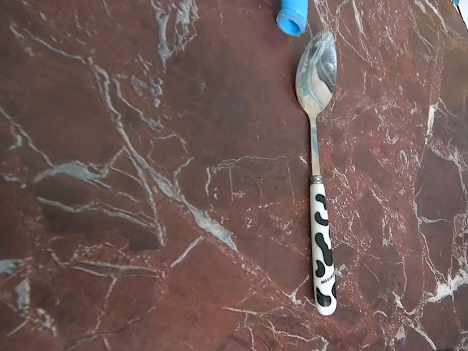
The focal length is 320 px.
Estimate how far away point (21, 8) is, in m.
0.14
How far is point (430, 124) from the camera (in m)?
0.34
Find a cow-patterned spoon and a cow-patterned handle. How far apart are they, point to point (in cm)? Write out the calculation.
Cow-patterned spoon: pixel (314, 82), depth ≈ 22.1 cm
Cow-patterned handle: pixel (321, 244), depth ≈ 21.6 cm
Difference across the image ≈ 10.3 cm
Depth difference = 22.1 - 21.6 = 0.5 cm
Straight-line distance = √(difference across the image² + depth difference²) = √(10.3² + 0.5²) = 10.3 cm
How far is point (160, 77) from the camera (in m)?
0.17
